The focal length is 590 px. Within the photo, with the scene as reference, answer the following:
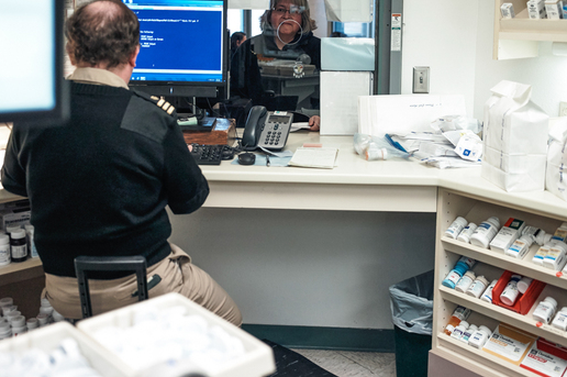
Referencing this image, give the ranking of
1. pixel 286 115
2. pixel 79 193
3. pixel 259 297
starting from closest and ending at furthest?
1. pixel 79 193
2. pixel 286 115
3. pixel 259 297

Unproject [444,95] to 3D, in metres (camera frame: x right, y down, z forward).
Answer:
(0.64, -0.37, 2.33)

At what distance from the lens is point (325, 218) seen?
2552 millimetres

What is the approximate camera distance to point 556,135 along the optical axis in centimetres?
164

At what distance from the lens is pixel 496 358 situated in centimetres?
178

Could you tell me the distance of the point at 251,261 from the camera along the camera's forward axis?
8.66 ft

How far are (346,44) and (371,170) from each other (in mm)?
795

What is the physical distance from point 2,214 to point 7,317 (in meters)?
0.36

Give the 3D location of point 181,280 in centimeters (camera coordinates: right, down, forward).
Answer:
(-30, 27, 173)

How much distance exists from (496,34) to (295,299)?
1.40 m

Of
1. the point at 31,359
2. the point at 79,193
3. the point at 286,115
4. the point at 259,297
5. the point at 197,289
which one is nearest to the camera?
the point at 31,359

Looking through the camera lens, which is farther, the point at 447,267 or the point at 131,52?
the point at 447,267

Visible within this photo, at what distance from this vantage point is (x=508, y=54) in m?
1.96

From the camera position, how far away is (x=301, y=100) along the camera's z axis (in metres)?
2.57

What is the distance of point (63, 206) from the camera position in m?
1.47

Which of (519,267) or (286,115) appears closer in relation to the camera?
(519,267)

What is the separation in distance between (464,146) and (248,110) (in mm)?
1000

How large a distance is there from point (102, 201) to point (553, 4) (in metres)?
1.43

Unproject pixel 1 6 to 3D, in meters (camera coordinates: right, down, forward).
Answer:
(-0.29, -0.19, 0.60)

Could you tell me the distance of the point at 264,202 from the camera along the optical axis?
6.40 feet

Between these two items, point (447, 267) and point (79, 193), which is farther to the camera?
point (447, 267)

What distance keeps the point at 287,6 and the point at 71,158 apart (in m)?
1.36

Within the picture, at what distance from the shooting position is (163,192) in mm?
1608
